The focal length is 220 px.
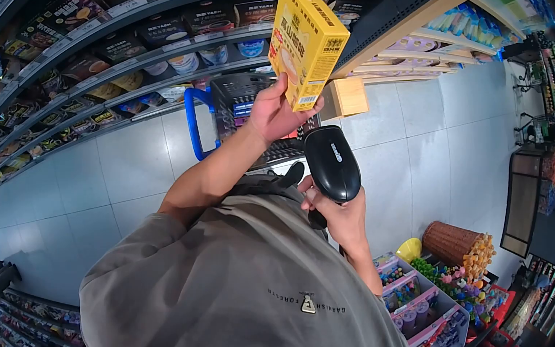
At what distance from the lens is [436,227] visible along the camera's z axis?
156.6cm

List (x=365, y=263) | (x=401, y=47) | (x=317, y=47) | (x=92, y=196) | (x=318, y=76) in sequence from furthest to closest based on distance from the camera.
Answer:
(x=92, y=196)
(x=401, y=47)
(x=365, y=263)
(x=318, y=76)
(x=317, y=47)

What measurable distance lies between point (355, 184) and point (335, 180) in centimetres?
3.0

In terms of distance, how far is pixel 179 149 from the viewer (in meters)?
1.339

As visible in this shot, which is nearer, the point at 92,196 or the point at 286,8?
the point at 286,8

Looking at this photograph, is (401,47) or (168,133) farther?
(168,133)

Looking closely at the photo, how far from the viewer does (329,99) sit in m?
1.198

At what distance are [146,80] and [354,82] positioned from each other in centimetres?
107.7

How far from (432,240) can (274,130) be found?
1.906 metres

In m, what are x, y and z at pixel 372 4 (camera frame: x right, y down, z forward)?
(0.335, -0.548, 0.529)

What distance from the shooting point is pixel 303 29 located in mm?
228

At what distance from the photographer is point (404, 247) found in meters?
1.690

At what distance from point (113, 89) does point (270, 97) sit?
2.973 ft

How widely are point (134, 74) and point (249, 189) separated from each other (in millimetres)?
817

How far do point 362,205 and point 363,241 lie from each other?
0.057m

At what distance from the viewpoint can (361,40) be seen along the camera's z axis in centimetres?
70.0

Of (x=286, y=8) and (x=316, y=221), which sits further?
(x=316, y=221)

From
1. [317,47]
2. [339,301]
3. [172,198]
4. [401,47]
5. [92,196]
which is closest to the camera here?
[317,47]

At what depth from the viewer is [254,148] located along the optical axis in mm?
398

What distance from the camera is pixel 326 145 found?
0.918 ft

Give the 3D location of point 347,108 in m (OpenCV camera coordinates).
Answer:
(0.368, -0.334, 1.089)

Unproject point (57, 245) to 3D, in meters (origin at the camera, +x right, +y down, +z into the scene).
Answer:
(-1.878, 0.655, 1.137)

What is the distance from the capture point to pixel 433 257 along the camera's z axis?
160.4 centimetres
